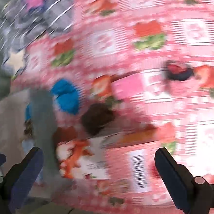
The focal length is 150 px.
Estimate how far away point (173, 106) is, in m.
0.300
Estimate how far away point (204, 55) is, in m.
0.271
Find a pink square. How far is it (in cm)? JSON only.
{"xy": [127, 86], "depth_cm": 32.2}
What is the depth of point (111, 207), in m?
0.315
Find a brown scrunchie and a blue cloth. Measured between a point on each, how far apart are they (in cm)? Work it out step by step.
Brown scrunchie: pixel (97, 119), depth ≈ 30.1 cm
Blue cloth: pixel (65, 96), depth ≈ 34.1 cm
Gap across the image ≈ 8.8 cm
Depth gap = 34.1 − 30.1 = 4.0 cm
Straight-line distance = √(gap across the image² + depth gap²) = √(8.8² + 4.0²) = 9.7 cm
